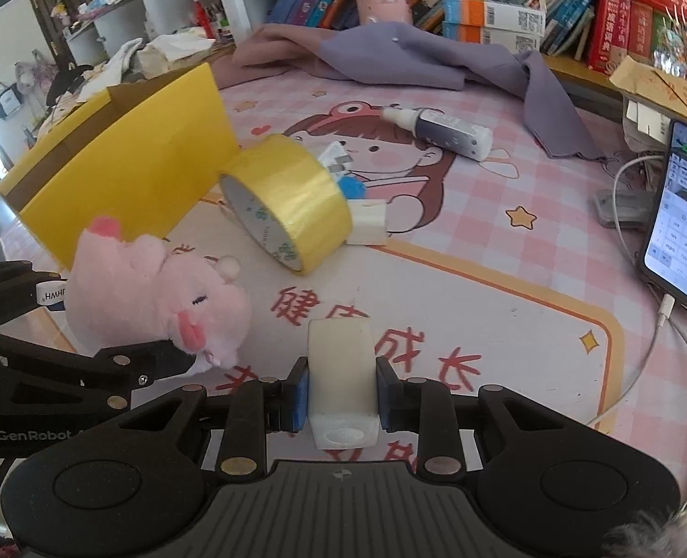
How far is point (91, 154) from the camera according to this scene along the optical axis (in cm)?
20.2

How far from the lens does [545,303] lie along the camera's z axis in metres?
0.199

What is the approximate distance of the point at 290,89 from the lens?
1.512 ft

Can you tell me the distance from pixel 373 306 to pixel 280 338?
62mm

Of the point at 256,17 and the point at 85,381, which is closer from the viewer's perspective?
the point at 85,381

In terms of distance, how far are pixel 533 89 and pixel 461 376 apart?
0.330m

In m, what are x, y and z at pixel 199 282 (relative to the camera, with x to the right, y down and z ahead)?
(-0.066, 0.001, 0.151)

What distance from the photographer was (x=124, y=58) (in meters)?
0.622

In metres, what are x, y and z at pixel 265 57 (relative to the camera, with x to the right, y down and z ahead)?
(-0.126, -0.363, 0.476)

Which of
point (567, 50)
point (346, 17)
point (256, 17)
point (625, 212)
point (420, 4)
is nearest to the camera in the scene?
point (625, 212)

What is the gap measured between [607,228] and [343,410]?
0.260 m

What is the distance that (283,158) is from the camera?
19.3cm

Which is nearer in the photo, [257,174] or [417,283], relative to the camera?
[257,174]

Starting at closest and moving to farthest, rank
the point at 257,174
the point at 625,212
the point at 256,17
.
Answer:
the point at 257,174, the point at 625,212, the point at 256,17

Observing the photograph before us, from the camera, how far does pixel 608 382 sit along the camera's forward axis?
0.158 m

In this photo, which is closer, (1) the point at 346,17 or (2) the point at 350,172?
(2) the point at 350,172

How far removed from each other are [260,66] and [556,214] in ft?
1.697

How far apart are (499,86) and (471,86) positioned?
0.146 ft

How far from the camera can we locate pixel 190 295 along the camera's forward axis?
0.147 m

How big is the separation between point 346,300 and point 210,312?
0.097 m

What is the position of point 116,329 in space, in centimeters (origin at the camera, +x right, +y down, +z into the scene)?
(-10.5, 2.3, 13.5)

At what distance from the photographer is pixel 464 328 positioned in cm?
19.9

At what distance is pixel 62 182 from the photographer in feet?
0.608
